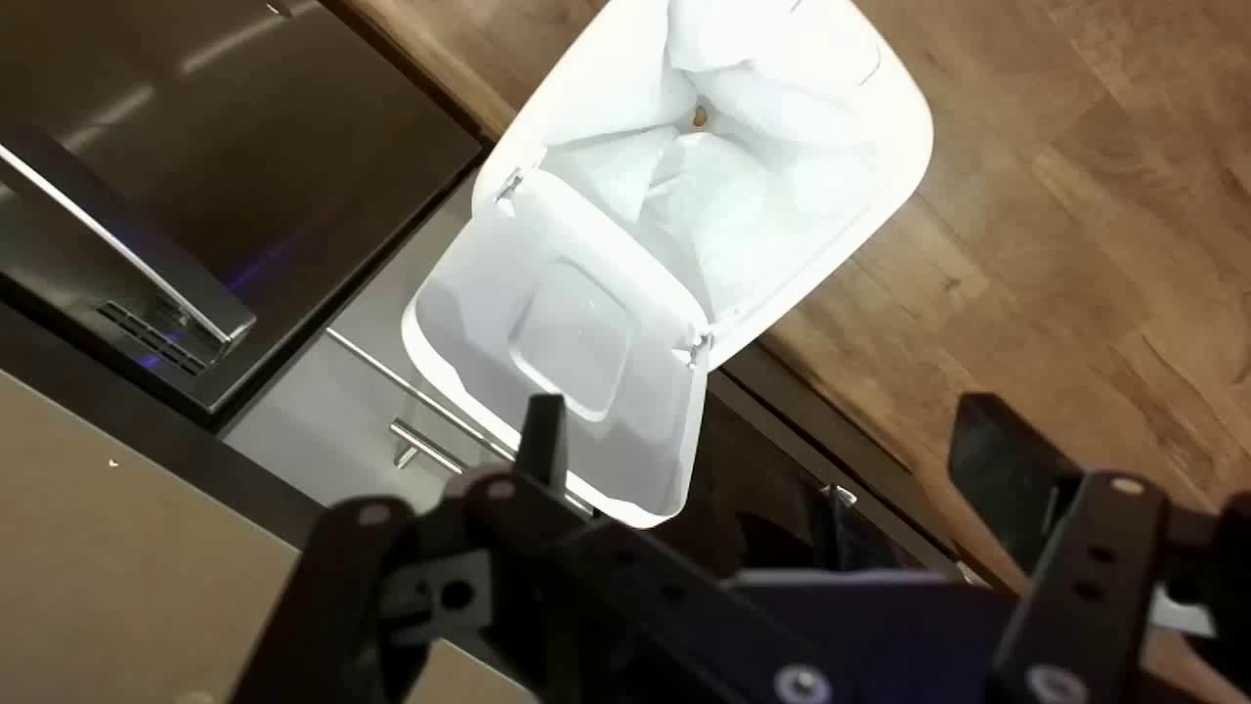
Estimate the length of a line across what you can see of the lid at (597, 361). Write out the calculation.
Physical size ≈ 27.0 cm
Opposite edges: (450, 247), (696, 438)
Size in the image = √((696 − 450)² + (438 − 247)²) = 311 px
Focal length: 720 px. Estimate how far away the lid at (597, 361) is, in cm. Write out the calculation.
Distance = focal length × physical size ÷ size in the image = 720 × 27.0 ÷ 311 = 62.5 cm
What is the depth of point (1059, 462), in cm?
12.7
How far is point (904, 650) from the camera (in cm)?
8.5
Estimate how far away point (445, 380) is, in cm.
48.7
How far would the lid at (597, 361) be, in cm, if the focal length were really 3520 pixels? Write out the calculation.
Distance = focal length × physical size ÷ size in the image = 3520 × 27.0 ÷ 311 = 305.6 cm
